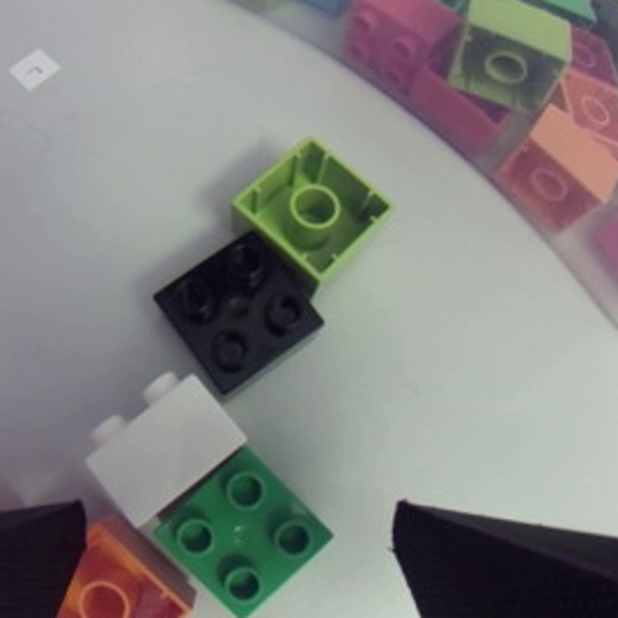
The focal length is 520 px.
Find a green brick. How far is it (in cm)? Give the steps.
Location: (237, 531)
Edge pixels: (195, 577), (286, 489)
Size in the image = √((286 − 195)² + (577 − 489)²) = 127 px
True size ≈ 3.1 cm
Depth = focal length × true size / size in the image = 520 × 3.1 / 127 = 12.7 cm
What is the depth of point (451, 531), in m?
0.081
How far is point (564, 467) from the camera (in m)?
0.144
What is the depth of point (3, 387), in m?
0.144
